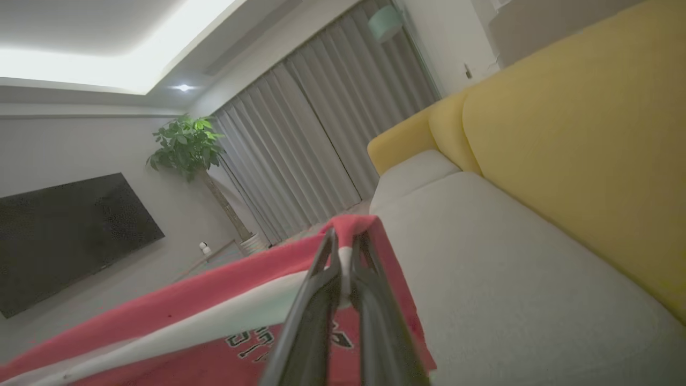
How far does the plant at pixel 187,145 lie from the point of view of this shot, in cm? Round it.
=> Its depth is about 298 cm.
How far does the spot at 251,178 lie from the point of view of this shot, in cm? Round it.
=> Its depth is about 390 cm.
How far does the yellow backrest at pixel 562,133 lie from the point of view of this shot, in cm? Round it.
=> Its depth is about 47 cm.
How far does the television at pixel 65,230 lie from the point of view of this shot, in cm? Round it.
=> Its depth is about 183 cm.
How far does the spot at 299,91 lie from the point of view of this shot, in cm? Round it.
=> Its depth is about 346 cm.
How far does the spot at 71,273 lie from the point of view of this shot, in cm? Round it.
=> Its depth is about 174 cm.
